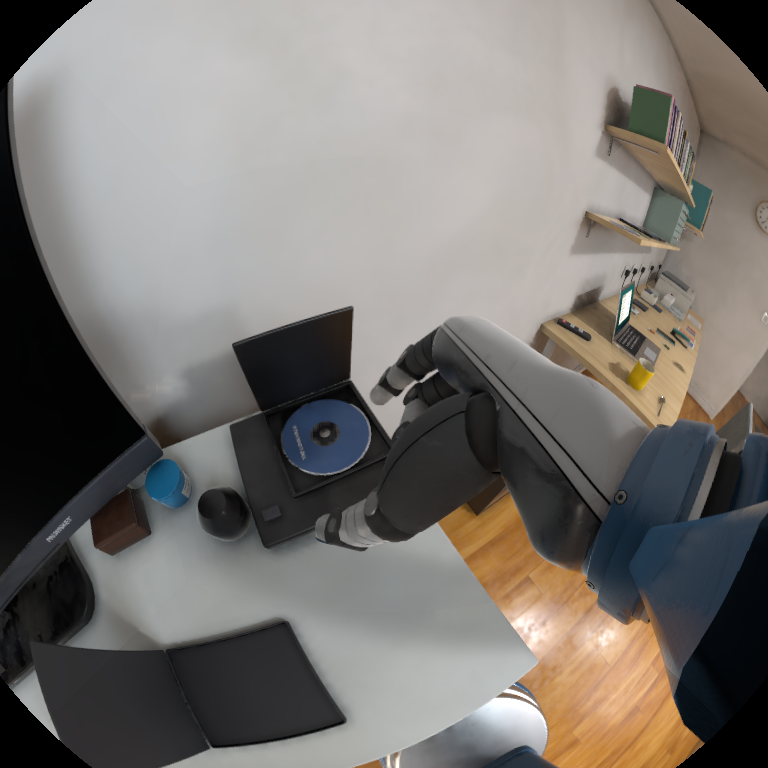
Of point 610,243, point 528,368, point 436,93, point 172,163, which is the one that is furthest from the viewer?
point 610,243

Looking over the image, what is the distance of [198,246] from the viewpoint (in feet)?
1.056

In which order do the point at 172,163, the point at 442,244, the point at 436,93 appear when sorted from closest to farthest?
the point at 172,163 → the point at 436,93 → the point at 442,244

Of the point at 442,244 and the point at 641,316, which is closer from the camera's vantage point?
the point at 442,244

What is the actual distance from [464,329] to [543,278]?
886mm

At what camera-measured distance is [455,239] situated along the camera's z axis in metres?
0.547

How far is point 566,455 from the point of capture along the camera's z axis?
0.222ft

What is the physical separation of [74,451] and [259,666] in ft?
1.009

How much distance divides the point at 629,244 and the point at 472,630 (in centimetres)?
177.5

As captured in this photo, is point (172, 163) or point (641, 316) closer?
point (172, 163)

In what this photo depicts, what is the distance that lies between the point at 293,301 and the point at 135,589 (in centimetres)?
51.0

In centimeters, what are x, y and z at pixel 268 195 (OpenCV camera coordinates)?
(-16.3, -26.6, 32.8)

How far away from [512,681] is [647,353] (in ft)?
4.421

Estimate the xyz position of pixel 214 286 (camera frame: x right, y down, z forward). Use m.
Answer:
(-0.259, -0.149, 0.375)

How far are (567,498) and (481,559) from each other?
1.313m

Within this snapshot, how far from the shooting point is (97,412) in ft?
0.666

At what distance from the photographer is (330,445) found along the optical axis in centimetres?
35.8

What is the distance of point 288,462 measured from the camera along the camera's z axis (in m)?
0.341

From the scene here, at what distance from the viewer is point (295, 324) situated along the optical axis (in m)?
0.292

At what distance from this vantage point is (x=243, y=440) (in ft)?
1.176

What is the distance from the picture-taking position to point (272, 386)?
1.147 feet

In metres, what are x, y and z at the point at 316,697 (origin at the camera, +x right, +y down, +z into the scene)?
(-0.068, 0.314, 0.162)

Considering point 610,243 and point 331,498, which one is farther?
point 610,243
